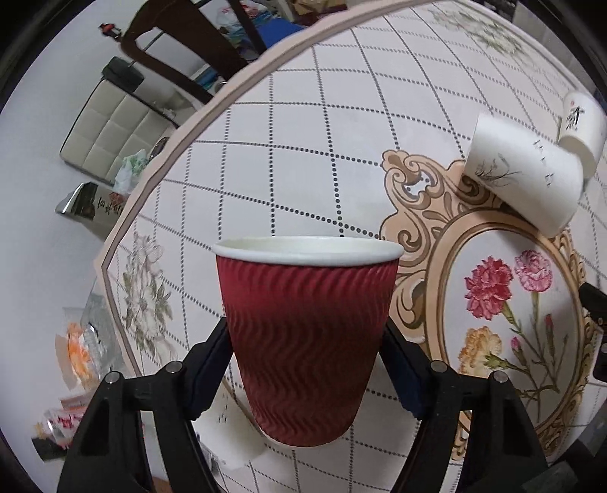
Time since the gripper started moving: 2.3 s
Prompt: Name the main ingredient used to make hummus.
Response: Chickpeas

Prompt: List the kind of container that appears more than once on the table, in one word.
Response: Cups

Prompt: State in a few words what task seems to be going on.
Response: Gripping a red paper cup

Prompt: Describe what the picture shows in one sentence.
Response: A black gripper is around a red ribbed paper cup above a table with a floral, grid-patterned cover, with white paper cups lying nearby.

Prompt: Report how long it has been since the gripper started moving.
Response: 2.3 seconds

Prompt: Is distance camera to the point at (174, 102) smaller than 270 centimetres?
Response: Yes.

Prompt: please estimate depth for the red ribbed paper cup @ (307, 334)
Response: 7.2 centimetres.

